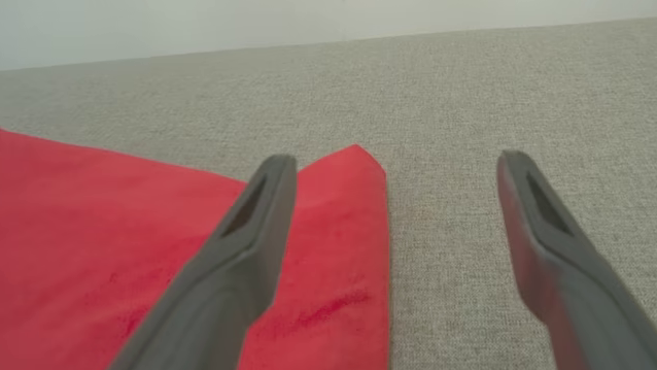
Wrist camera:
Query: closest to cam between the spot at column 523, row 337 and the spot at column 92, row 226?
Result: spot at column 523, row 337
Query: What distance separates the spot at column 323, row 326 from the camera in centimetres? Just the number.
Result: 18.0
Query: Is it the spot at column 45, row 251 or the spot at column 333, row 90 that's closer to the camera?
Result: spot at column 45, row 251
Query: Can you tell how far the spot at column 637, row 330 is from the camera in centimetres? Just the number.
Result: 6.4
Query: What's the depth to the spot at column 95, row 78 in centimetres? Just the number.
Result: 44.4
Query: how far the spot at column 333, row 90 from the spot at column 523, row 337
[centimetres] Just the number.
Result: 22.1
